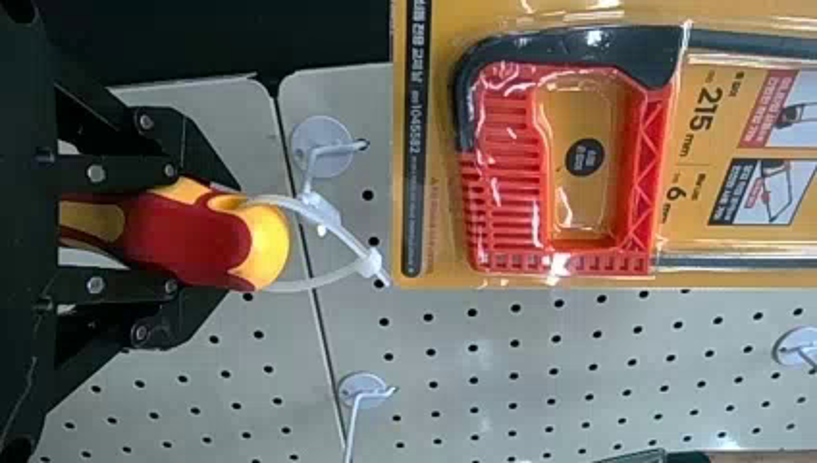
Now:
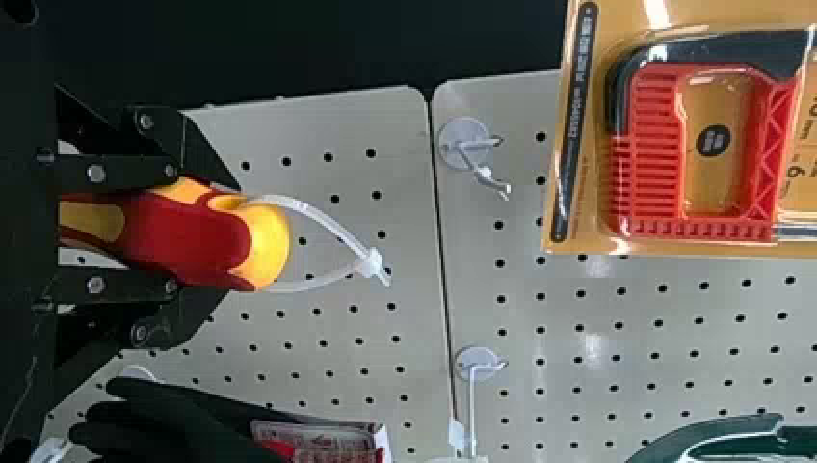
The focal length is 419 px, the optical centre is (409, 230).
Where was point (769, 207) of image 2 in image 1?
[646, 236]
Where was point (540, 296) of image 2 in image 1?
[427, 317]
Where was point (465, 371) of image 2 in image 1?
[350, 399]
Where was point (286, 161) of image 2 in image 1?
hidden
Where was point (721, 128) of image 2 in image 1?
[593, 142]
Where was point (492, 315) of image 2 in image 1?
[375, 339]
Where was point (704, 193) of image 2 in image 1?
[576, 218]
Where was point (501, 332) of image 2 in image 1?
[388, 357]
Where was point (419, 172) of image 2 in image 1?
[273, 181]
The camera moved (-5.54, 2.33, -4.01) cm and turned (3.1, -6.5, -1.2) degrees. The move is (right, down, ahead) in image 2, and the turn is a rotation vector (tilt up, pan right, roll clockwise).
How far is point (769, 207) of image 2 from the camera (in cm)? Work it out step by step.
In image 1: (646, 236)
Lens distortion: small
Corrected for the turn = (646, 236) rotated by (-3.1, 6.5, 1.2) degrees = (714, 266)
Shift in y = 266 - 207 = 59 px
Pixels from centre = 266 - 230 = 36 px
Depth = (focal length × move down - pixels from centre × move ahead) / shift = (419 × 2.33 - 36 × (-4.01)) / 59 = (976.27 - (-144.36)) / 59 = 1120.63 / 59 = 19.0 cm
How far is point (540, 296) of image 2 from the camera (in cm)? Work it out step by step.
In image 1: (427, 317)
Lens distortion: small
Corrected for the turn = (427, 317) rotated by (-3.1, 6.5, 1.2) degrees = (473, 343)
Shift in x = 473 - 540 = -67 px
Pixels from centre = 473 - 409 = 64 px
Depth = (focal length × move right - pixels from centre × move ahead) / shift = (419 × (-5.54) - 64 × (-4.01)) / (-67) = (-2321.26 - (-256.64)) / (-67) = -2064.62 / (-67) = 30.8 cm
